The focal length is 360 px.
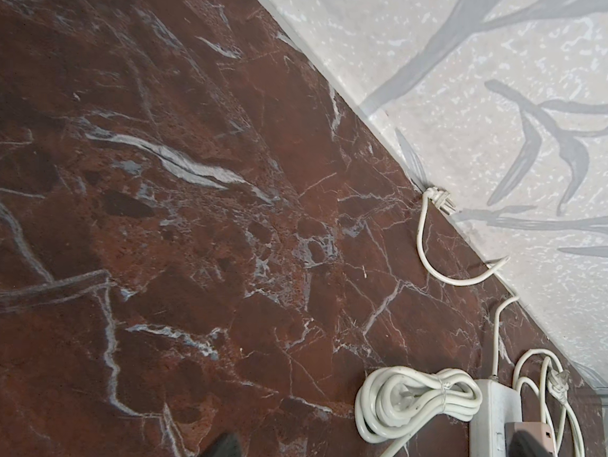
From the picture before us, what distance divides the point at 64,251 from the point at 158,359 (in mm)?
75

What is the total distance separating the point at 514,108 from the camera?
14.64 inches

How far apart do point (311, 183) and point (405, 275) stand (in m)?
0.143

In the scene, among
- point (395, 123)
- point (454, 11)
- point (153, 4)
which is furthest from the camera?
point (395, 123)

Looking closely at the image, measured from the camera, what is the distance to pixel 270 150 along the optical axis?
328 millimetres

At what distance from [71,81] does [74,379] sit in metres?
0.165

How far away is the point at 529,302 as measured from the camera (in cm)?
58.0

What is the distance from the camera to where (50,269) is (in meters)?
0.221

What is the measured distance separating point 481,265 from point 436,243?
0.114 meters

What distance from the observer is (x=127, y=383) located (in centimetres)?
22.1

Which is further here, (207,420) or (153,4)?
(153,4)

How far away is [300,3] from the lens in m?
0.399

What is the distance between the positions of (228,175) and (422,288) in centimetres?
24.1

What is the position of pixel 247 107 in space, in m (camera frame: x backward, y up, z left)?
(-0.328, 0.096, 0.043)

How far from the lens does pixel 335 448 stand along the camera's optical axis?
27.7 centimetres

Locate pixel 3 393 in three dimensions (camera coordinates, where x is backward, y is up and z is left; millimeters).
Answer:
(-196, -73, 137)

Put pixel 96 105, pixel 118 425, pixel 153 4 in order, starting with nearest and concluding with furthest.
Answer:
1. pixel 118 425
2. pixel 96 105
3. pixel 153 4

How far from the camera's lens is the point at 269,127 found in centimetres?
33.5

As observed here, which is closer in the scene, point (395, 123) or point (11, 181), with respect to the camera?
point (11, 181)

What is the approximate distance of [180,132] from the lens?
28.7cm

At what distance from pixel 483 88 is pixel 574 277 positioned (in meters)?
0.349

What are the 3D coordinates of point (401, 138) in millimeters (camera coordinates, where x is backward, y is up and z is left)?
(-458, 109, -131)
